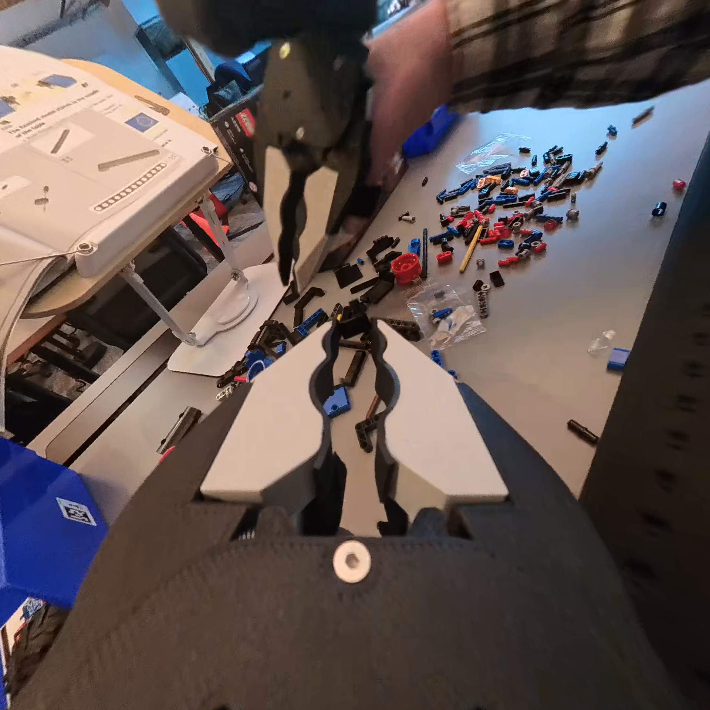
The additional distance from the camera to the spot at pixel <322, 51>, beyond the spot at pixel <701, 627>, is 6 cm.
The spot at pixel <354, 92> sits 17 cm from the camera.
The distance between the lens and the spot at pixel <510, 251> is 29 cm.
